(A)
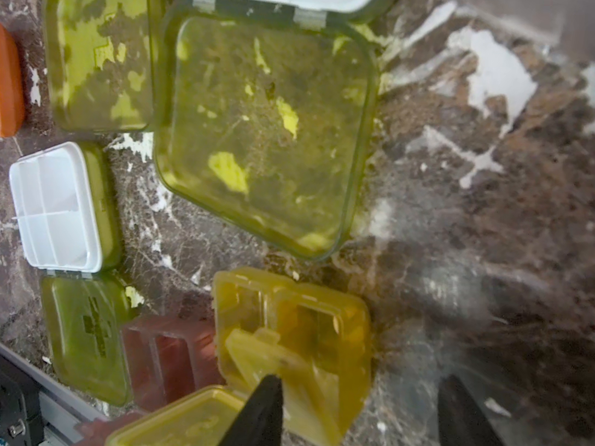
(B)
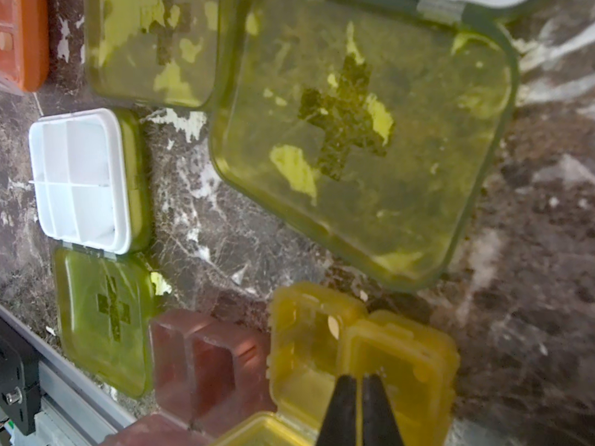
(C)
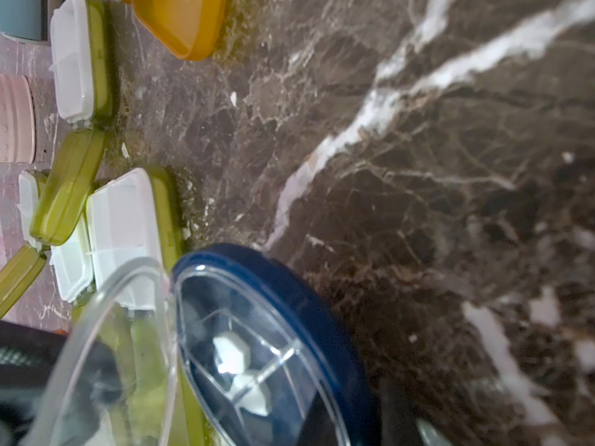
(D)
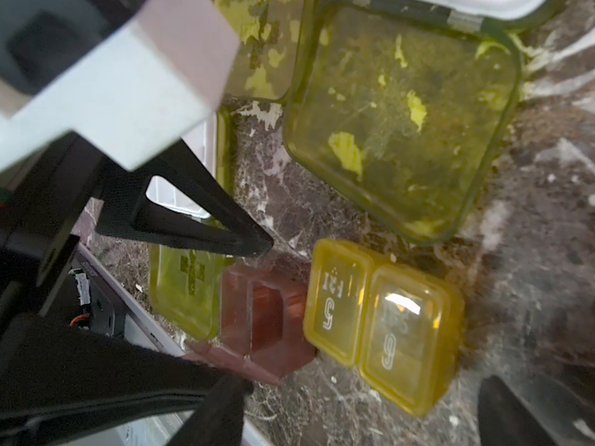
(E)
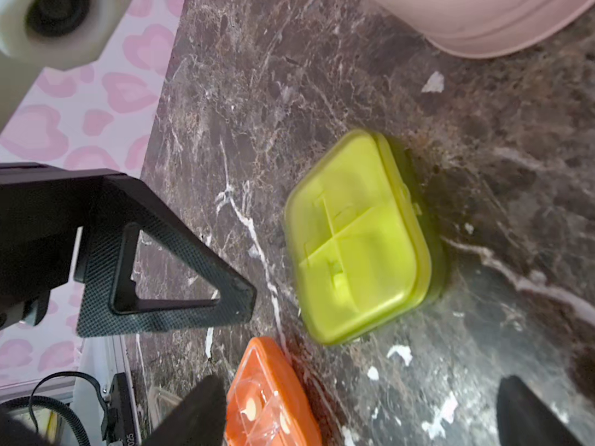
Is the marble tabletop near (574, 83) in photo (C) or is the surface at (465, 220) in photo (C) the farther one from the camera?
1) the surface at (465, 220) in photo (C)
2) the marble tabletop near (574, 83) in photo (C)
1
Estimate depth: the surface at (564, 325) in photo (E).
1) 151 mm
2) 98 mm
2
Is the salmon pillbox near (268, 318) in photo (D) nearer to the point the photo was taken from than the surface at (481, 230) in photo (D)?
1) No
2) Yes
1
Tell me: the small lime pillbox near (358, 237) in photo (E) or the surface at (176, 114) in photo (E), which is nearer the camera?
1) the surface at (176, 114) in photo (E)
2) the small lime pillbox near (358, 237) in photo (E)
2
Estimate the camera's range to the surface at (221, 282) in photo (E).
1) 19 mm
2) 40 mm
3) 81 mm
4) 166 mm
4
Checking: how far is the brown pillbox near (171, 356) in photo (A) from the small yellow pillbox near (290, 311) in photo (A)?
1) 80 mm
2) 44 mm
1
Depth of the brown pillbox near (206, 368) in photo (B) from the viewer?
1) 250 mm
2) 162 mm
2
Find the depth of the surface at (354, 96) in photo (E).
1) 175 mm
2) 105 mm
1
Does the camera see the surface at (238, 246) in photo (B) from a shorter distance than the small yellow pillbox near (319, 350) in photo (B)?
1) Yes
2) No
2
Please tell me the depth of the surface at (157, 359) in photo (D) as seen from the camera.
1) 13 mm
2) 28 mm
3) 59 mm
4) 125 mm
4
